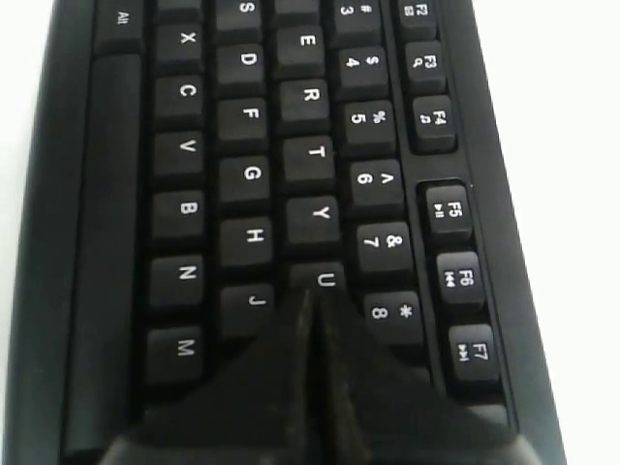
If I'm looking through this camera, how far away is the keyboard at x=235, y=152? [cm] roughly 13.9 cm
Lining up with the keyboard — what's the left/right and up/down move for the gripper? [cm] left 2.3 cm and up 4.1 cm
